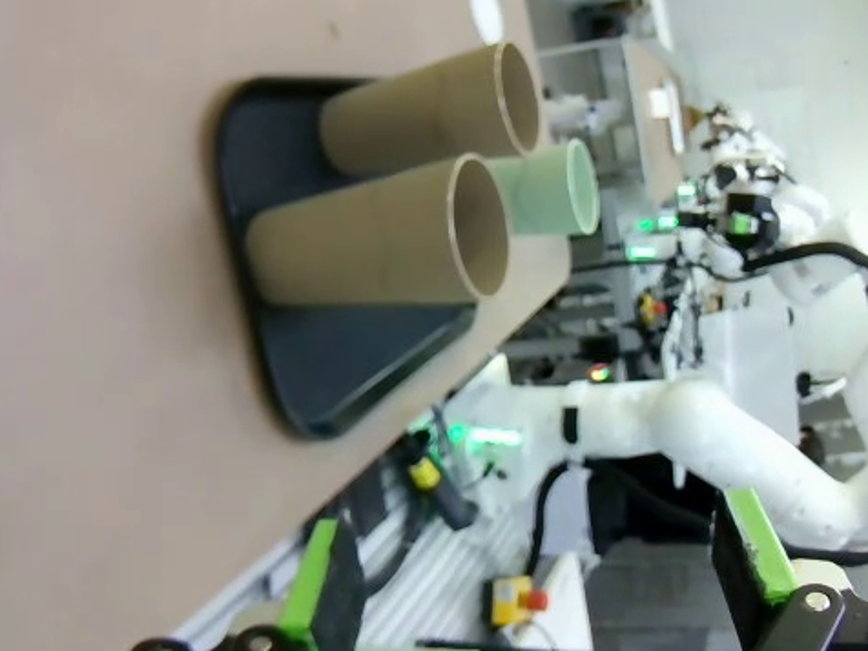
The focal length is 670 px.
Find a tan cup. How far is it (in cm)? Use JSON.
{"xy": [473, 103], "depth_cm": 43.6}
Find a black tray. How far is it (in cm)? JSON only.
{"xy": [330, 361], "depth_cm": 49.2}
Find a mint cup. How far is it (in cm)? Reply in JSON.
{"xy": [549, 190], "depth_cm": 56.7}
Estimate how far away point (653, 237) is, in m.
2.336
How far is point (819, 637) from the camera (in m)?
0.082
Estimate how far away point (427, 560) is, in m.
0.864
